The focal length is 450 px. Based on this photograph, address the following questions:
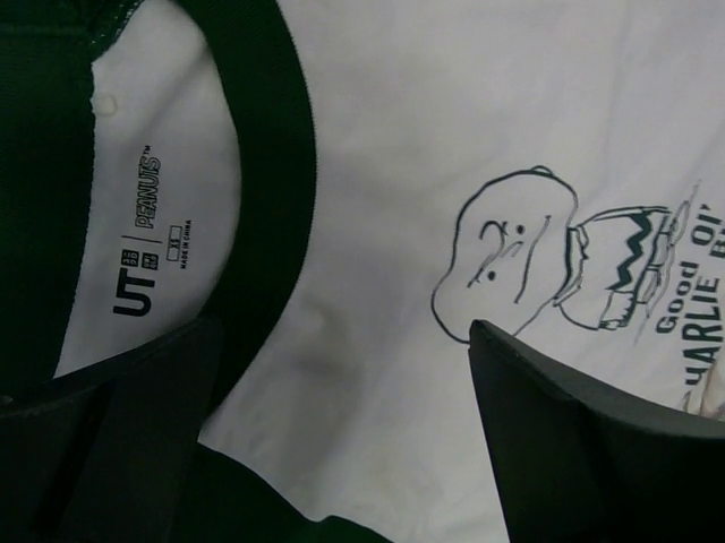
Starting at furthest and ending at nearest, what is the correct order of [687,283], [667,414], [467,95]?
1. [687,283]
2. [467,95]
3. [667,414]

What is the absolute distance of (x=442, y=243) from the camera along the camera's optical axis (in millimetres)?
191

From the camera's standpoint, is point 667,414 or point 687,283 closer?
point 667,414

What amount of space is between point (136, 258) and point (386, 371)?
0.113 metres

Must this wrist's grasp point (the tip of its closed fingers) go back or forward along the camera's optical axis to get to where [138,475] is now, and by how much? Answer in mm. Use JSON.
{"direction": "back", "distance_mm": 53}

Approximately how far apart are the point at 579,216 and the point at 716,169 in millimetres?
142

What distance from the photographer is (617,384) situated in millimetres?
314

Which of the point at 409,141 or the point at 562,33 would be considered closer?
the point at 409,141

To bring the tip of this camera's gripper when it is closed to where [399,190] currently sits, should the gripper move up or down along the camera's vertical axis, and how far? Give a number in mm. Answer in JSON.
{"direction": "up", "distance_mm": 50}

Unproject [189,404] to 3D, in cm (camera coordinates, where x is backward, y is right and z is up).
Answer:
(-12.4, -4.8, -3.7)

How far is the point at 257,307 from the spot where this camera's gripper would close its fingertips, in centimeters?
3.1

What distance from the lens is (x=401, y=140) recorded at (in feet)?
0.546

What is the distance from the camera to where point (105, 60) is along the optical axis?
114mm

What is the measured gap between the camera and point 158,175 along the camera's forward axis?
129mm

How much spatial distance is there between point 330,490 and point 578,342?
0.568 feet

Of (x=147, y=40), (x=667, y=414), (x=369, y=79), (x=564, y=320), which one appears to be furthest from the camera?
(x=564, y=320)

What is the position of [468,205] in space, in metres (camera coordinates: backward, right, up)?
(-0.192, 0.047, 0.030)

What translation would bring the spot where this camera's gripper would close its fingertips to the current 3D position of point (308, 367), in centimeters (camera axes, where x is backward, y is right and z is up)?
(-2.6, -1.5, -1.9)

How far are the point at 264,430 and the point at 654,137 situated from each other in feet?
0.843

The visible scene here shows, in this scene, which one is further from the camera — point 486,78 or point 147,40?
point 486,78

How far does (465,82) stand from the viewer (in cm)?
17.3

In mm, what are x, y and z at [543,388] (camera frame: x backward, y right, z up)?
(-89, 37, -23)

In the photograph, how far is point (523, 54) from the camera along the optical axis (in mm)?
184

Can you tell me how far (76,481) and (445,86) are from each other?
0.165 meters

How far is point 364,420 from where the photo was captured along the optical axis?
199mm

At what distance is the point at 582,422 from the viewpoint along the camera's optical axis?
7.3 centimetres

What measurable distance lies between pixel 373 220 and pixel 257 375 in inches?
2.87
